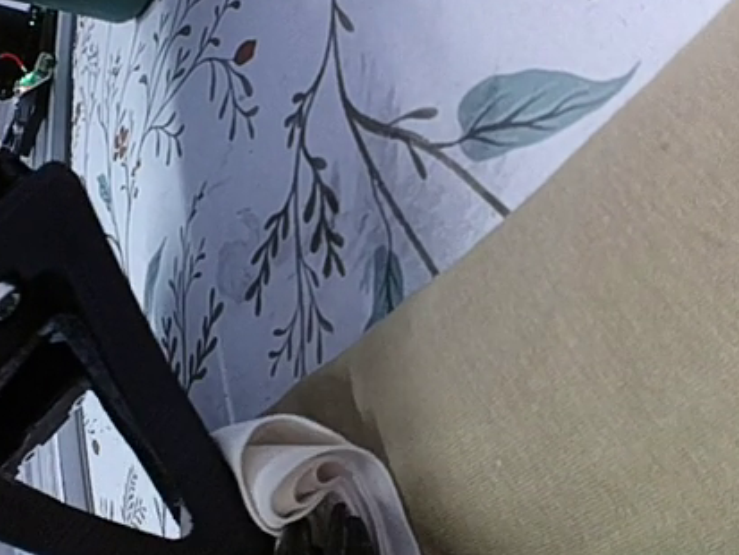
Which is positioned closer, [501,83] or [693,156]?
[693,156]

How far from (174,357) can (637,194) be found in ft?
0.450

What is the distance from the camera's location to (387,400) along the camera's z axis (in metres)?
0.096

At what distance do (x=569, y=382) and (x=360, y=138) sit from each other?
68mm

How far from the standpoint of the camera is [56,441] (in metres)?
0.254

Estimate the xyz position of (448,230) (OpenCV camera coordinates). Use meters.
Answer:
(0.013, -0.008, 0.100)

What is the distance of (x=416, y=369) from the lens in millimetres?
91

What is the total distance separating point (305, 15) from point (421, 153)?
2.29 inches

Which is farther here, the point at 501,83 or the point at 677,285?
the point at 501,83

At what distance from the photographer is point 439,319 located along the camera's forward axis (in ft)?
0.295

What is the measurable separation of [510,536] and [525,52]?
0.235 ft

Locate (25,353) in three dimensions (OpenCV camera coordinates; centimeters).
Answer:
(-5.8, 1.4, 9.2)

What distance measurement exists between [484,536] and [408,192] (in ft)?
0.193

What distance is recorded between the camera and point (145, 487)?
17.5 cm

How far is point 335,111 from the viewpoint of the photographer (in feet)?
0.410

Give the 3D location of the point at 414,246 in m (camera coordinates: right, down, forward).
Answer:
(0.008, -0.005, 0.105)

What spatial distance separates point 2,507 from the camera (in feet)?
0.246

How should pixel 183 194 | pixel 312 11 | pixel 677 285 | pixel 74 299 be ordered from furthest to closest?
pixel 183 194 → pixel 312 11 → pixel 74 299 → pixel 677 285

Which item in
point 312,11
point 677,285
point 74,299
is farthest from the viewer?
point 312,11

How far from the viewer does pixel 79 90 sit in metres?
0.301

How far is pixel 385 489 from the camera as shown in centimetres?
9.2

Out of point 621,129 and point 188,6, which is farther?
point 188,6
